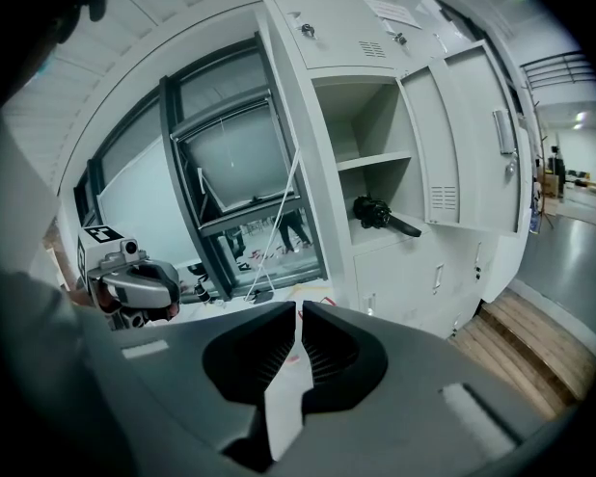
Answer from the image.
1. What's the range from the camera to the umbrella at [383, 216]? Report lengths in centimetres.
38.3
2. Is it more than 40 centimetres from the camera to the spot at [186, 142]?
Yes.
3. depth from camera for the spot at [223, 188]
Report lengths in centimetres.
116.8
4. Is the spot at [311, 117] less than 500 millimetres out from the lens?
Yes.
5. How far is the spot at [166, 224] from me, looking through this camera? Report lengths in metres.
1.067
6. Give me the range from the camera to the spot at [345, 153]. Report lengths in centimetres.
65.2
